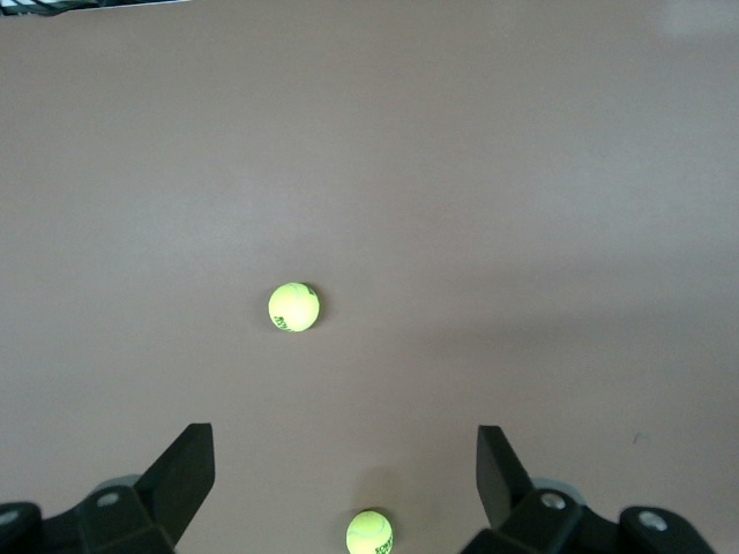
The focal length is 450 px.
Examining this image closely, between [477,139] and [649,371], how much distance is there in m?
0.425

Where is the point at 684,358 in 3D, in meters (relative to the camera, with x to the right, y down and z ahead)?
(0.460, 0.113, 0.656)

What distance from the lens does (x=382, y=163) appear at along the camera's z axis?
0.633 m

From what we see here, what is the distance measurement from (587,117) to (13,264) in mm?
851

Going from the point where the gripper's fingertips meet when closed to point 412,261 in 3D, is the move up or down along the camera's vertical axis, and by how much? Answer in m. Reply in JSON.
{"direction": "up", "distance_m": 0.092}

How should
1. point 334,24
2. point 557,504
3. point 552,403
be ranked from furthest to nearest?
point 552,403
point 334,24
point 557,504

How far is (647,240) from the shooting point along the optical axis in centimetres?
64.1

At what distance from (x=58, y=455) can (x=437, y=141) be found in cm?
73.1

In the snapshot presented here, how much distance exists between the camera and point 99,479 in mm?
674

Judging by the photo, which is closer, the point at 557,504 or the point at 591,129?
the point at 557,504

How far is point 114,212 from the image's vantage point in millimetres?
639

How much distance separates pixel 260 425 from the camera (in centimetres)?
66.6

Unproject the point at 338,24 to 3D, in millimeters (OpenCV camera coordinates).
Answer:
(-47, -357, 616)

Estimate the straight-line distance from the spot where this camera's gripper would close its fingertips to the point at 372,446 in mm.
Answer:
537

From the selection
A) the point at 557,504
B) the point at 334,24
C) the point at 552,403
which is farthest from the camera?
the point at 552,403

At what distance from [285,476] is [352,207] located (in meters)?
0.415

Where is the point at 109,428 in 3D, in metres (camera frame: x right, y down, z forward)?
(-0.397, 0.221, 0.667)

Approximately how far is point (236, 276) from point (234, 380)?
0.154 metres

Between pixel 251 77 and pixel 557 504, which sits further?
pixel 251 77

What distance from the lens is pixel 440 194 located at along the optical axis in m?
0.636

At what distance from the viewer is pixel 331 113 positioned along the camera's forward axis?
0.627 m

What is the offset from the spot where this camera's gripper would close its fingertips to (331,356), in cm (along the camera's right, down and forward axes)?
(-5.0, 4.6, 49.3)

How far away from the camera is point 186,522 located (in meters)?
0.129

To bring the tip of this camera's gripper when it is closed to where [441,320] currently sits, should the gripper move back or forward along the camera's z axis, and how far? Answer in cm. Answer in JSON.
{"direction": "forward", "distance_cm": 48.8}

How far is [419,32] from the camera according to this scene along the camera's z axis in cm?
61.7

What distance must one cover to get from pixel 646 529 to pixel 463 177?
22.88 inches
